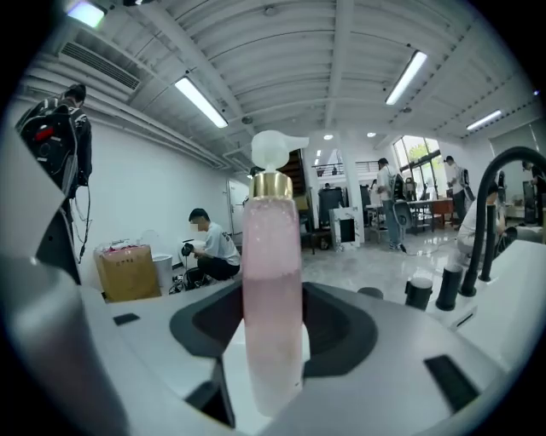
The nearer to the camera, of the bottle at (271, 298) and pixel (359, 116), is the bottle at (271, 298).
